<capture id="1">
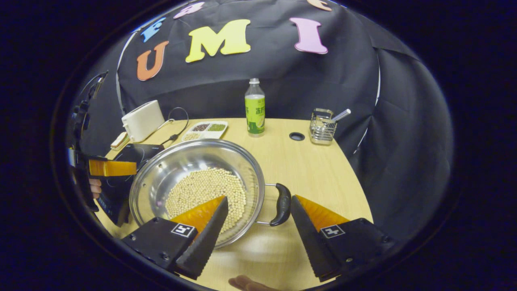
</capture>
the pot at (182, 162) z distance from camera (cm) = 28
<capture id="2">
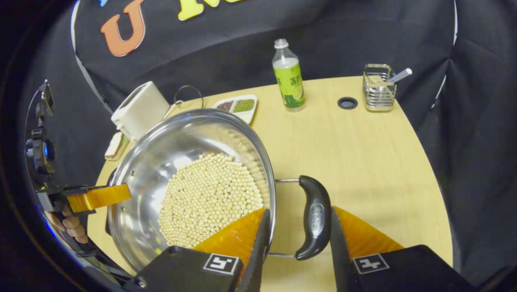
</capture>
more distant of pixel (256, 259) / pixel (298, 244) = pixel (298, 244)
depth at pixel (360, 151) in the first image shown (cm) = 77
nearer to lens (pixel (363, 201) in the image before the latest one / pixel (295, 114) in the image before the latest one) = pixel (363, 201) in the image before the latest one
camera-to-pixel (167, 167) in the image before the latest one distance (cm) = 25
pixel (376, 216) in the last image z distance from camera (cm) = 25
